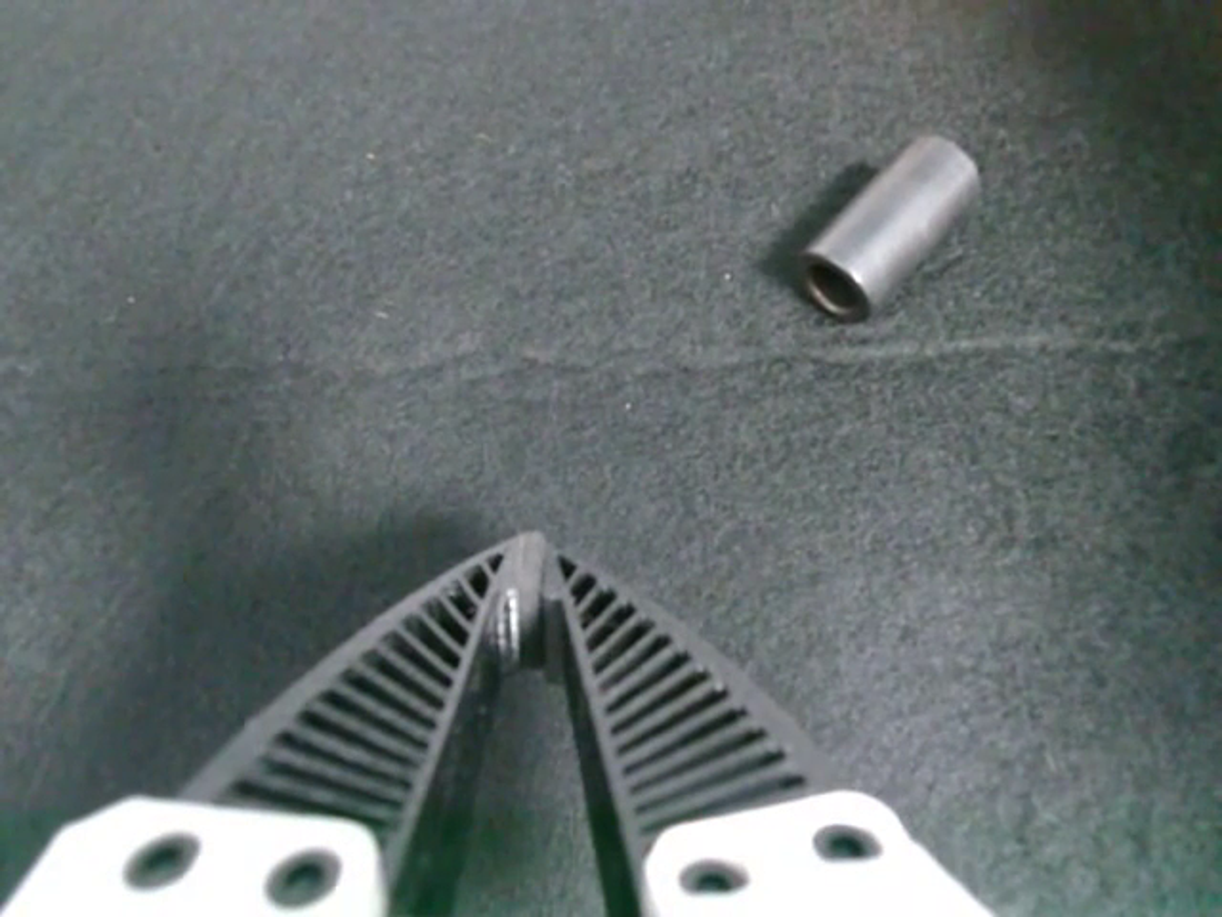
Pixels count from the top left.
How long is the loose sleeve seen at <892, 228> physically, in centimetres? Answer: 4.0cm
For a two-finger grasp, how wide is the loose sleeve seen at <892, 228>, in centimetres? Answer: 1.8cm
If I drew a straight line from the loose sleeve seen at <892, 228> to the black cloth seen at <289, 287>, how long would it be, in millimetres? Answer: 123mm
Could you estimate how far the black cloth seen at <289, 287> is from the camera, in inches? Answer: 7.3in
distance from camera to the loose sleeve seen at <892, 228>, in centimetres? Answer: 16.6cm
